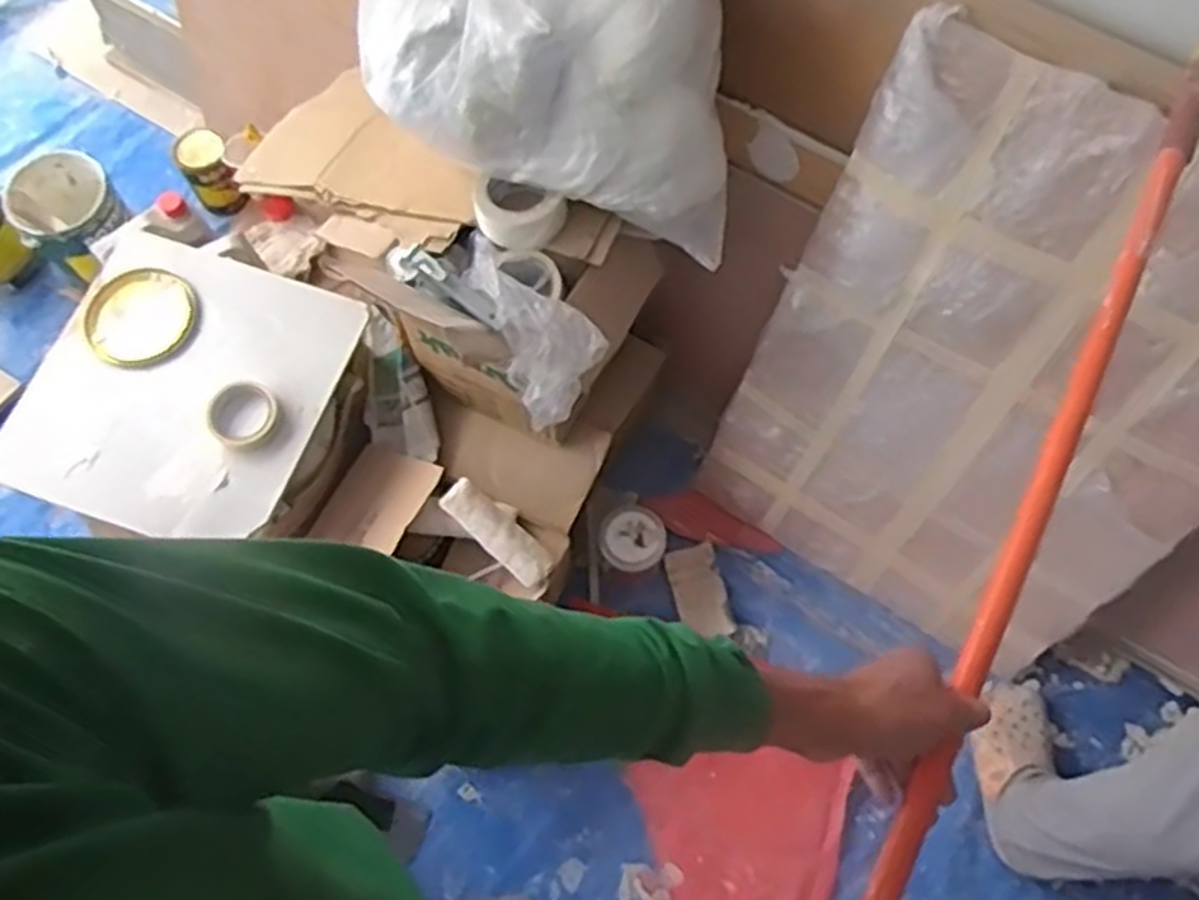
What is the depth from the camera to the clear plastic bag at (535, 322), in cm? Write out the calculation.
Opposite edges: (477, 236), (570, 417)
Real span across the view ≈ 25.3 cm
Apparent span = √((570 − 477)² + (417 − 236)²) = 203 px
Focal length ≈ 930 px
Depth = focal length × real span ÷ apparent span = 930 × 25.3 ÷ 203 = 115.9 cm
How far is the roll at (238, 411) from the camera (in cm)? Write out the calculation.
Opposite edges: (205, 414), (281, 414)
Real span across the view ≈ 10.3 cm
Apparent span = 281 − 205 = 76 px
Depth = focal length × real span ÷ apparent span = 930 × 10.3 ÷ 76 = 126.0 cm
